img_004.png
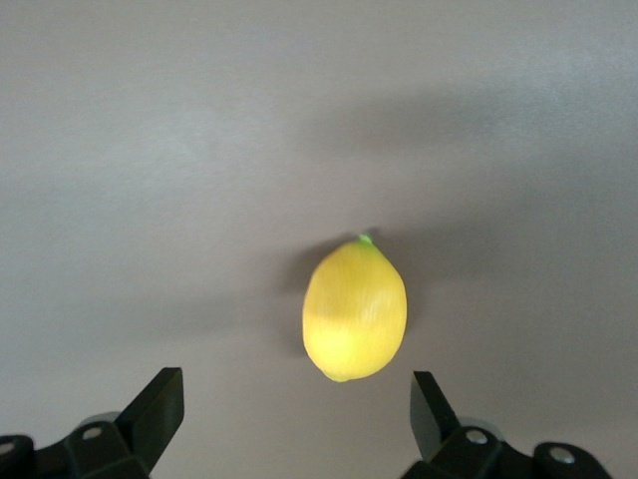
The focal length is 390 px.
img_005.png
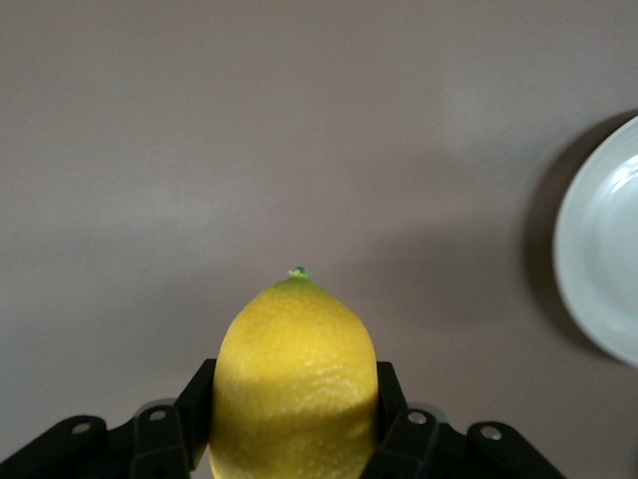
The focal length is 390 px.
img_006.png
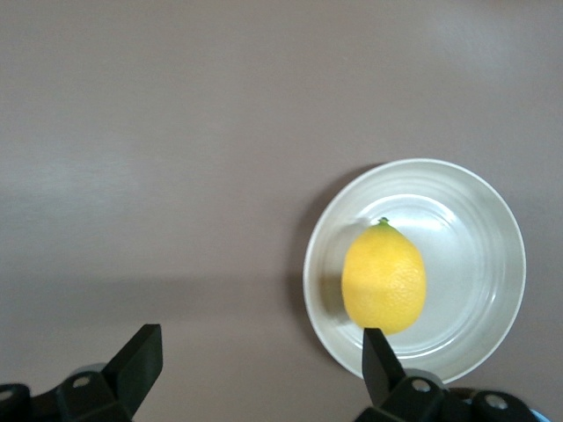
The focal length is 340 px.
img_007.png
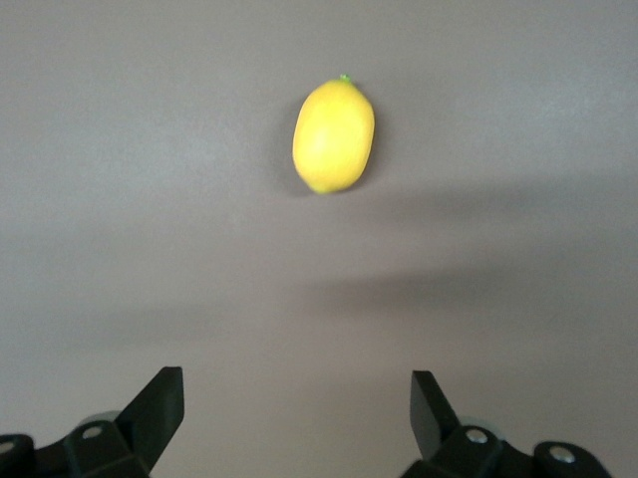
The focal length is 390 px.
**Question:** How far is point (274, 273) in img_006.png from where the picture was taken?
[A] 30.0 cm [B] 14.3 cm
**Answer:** [A] 30.0 cm

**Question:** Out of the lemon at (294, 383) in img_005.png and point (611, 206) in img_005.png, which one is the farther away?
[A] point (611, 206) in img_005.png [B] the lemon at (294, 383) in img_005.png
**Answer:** [A] point (611, 206) in img_005.png

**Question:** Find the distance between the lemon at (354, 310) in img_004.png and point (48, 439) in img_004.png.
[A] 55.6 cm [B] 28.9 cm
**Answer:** [B] 28.9 cm

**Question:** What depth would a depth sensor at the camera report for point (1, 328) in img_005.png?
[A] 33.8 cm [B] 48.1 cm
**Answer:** [A] 33.8 cm

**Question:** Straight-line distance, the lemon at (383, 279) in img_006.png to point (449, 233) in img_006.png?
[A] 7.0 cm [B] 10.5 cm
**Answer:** [B] 10.5 cm

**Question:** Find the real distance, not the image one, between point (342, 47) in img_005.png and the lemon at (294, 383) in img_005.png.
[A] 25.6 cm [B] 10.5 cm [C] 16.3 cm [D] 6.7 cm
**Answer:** [A] 25.6 cm

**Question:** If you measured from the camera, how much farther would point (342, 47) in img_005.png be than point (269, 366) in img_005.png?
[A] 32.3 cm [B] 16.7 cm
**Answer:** [B] 16.7 cm

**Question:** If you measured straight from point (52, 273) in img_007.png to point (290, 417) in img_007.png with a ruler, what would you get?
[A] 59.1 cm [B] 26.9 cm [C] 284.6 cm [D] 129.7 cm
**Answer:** [B] 26.9 cm

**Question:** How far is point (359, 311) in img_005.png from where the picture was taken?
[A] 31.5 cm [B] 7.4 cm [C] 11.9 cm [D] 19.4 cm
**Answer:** [A] 31.5 cm

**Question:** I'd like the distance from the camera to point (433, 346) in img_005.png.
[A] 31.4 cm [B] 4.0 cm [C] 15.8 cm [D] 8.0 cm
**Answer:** [A] 31.4 cm

